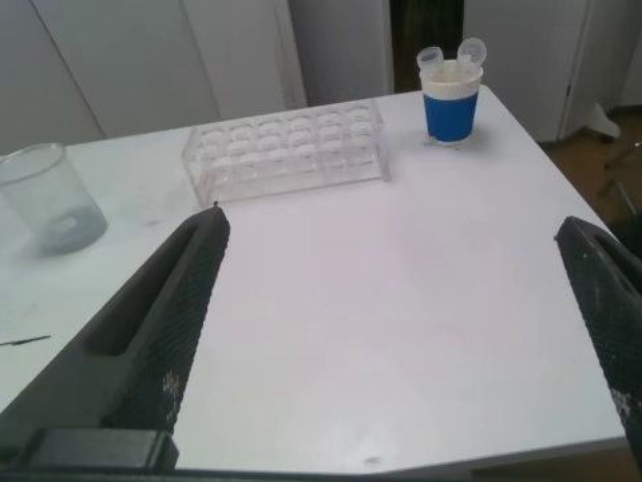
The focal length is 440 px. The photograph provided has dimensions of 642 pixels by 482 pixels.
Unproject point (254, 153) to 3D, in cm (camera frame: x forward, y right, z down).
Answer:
(56.0, -8.2, -11.1)

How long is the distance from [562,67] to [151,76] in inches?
54.96

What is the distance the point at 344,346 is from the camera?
0.368 m

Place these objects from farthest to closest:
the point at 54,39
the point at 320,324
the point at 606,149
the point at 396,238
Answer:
the point at 606,149 > the point at 54,39 > the point at 396,238 > the point at 320,324

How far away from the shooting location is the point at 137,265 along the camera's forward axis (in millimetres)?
492

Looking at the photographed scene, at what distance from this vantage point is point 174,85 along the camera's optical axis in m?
1.426

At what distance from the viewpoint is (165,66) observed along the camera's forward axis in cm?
138.8

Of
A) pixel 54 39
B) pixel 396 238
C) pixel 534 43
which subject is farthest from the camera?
pixel 534 43

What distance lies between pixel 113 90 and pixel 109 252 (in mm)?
1118

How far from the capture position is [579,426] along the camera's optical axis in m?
0.284

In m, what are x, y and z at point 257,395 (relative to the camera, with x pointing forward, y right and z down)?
(0.349, -0.050, 0.123)

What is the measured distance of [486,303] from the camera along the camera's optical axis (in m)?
0.373

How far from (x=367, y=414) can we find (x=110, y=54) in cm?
141.5

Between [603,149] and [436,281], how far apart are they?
5.399 ft

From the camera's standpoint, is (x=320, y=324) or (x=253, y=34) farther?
(x=253, y=34)

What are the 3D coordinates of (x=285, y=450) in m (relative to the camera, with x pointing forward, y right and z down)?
(0.313, -0.025, 0.151)

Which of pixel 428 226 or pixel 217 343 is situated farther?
pixel 428 226

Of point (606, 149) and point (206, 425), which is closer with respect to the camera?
point (206, 425)

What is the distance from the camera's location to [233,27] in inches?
46.52

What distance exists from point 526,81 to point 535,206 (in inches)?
52.80

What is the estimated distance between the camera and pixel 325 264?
1.454 feet

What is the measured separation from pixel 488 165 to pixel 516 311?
22.5cm

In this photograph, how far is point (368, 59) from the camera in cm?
124.6
